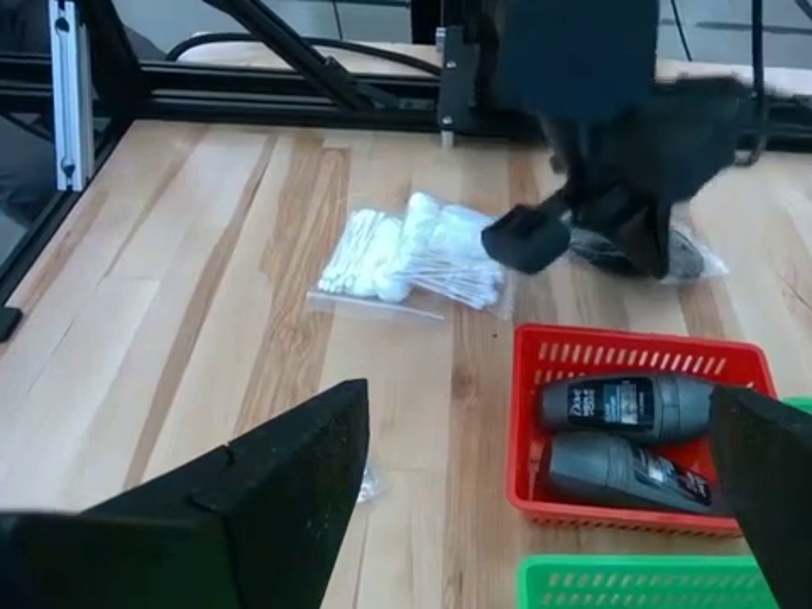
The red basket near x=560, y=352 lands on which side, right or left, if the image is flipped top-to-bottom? right
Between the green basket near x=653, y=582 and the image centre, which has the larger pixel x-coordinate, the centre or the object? the object
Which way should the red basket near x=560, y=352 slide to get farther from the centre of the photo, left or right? right
